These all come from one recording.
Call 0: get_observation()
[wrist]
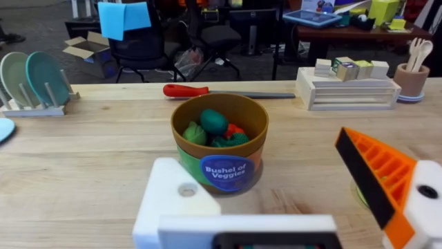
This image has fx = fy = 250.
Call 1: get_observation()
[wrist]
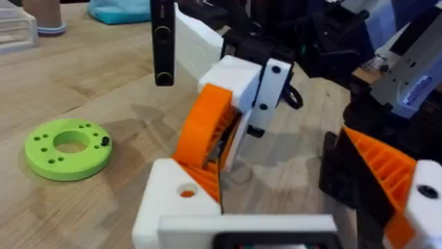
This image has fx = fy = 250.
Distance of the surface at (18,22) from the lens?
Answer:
41.0 cm
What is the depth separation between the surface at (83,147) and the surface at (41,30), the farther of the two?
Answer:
15.0 cm
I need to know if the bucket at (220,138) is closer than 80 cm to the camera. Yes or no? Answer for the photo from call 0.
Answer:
Yes
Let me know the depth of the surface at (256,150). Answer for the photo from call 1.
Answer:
44.3 cm
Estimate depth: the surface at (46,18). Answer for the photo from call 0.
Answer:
490.1 cm
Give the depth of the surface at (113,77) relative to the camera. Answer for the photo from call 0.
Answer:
282.9 cm
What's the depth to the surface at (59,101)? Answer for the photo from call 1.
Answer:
36.6 cm
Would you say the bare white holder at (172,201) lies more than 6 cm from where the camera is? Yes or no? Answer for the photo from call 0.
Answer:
Yes
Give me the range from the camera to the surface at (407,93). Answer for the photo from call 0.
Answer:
55.3 cm
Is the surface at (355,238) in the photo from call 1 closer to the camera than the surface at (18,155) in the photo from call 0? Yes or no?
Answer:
Yes
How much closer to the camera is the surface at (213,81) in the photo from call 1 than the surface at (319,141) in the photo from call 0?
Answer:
28.6 cm
